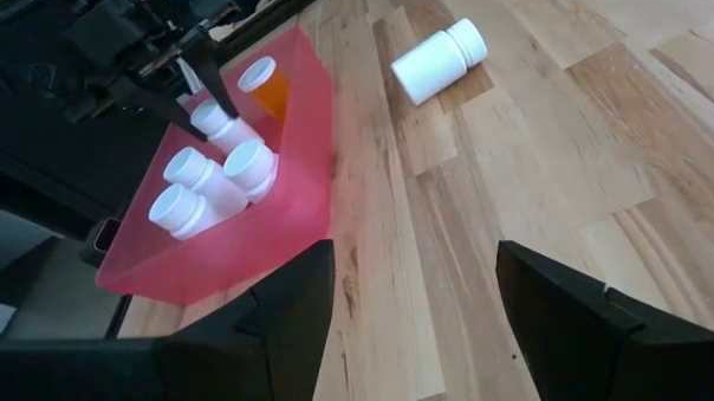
> In this image, is the orange-bodied bottle less than 5.8 inches from the tips of the fingers? Answer yes or no.
No.
